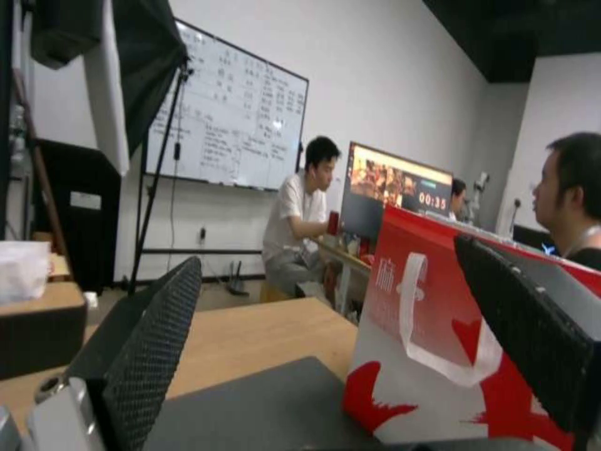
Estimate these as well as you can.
Q: How much distance separates the camera from the monitor located at (397, 191), in metres? No need to be exact.
A: 1.6 m
Q: I'd like the distance from the camera to the written-over whiteboard located at (231, 122). Give it in metres. No need to be exact.
A: 2.5 m
Q: Of the spot at pixel (439, 133) and the spot at pixel (362, 64), which has the smaller depth?
A: the spot at pixel (362, 64)
Q: What's the straight distance from the written-over whiteboard located at (231, 122) over to the monitor located at (397, 191), in metres? No need to be exact.
A: 1.5 m
Q: Work out whether the spot at pixel (128, 368) or the spot at pixel (444, 48) is the more distant one.
A: the spot at pixel (444, 48)
